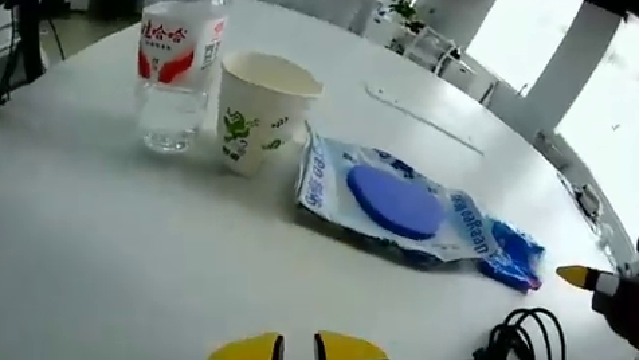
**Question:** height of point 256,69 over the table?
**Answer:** 70 mm

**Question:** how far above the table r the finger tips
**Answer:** 34 mm

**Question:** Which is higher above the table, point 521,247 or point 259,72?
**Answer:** point 259,72

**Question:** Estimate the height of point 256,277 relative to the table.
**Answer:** 0 mm

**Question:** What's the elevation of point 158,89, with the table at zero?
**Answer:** 59 mm

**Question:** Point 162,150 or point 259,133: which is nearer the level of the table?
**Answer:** point 162,150

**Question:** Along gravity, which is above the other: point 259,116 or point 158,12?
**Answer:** point 158,12

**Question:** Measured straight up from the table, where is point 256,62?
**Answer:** 74 mm

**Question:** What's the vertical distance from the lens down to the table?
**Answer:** 154 mm

